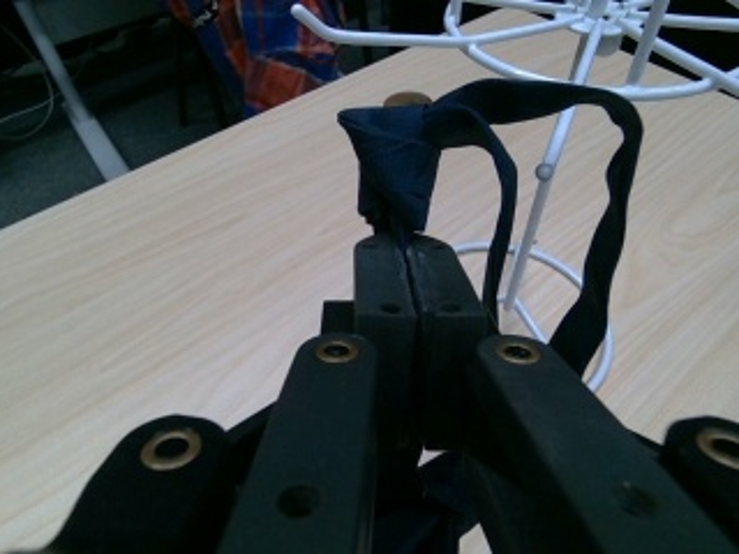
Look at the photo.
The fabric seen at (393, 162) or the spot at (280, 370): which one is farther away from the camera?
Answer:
spot at (280, 370)
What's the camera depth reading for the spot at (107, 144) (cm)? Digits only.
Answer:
151.6
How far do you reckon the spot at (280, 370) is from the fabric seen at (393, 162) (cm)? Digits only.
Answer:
22.7
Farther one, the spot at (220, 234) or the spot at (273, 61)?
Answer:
spot at (273, 61)
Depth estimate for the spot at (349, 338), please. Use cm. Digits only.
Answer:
8.0
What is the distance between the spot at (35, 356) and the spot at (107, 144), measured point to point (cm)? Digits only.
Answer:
140.0
